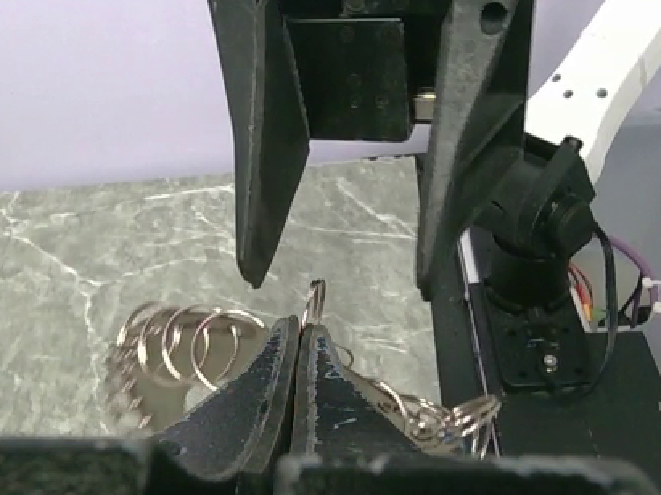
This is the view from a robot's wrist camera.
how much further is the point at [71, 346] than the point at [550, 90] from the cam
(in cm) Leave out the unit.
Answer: 12.0
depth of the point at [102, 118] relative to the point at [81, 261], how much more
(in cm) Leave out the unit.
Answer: 11.0
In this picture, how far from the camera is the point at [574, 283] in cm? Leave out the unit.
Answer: 53.3
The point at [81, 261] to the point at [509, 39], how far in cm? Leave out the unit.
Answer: 56.6
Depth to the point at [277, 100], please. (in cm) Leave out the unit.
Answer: 20.0
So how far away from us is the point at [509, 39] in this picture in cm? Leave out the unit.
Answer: 17.9
